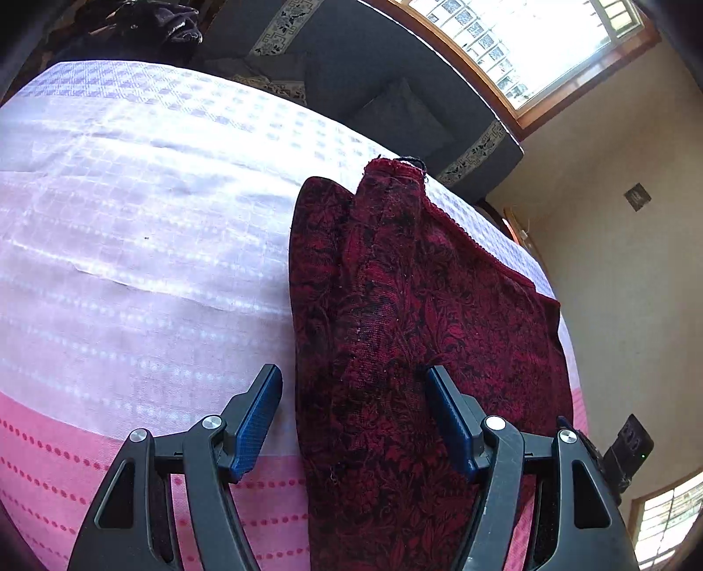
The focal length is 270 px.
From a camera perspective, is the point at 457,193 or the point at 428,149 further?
the point at 457,193

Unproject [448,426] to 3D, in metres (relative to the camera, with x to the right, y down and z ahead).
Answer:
(0.034, 0.046, 0.083)

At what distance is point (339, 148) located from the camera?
0.27m

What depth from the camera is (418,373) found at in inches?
4.21

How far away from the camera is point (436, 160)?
1.11 m

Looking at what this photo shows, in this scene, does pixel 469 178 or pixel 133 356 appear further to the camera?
pixel 469 178

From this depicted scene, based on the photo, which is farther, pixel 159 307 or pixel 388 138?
pixel 388 138

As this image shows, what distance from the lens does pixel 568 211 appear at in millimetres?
1413

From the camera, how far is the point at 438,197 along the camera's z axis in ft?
1.21

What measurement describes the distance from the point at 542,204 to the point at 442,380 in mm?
2171

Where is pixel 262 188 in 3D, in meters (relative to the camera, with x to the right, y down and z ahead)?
(-0.064, -0.077, 0.175)

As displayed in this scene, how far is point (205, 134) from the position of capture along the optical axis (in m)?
0.16

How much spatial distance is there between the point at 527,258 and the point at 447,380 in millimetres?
744

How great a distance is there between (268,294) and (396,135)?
1.00 metres

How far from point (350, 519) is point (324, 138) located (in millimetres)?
318

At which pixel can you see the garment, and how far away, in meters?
(418,330), 0.116 meters

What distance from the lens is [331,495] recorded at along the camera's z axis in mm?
79

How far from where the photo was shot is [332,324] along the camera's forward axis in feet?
0.33
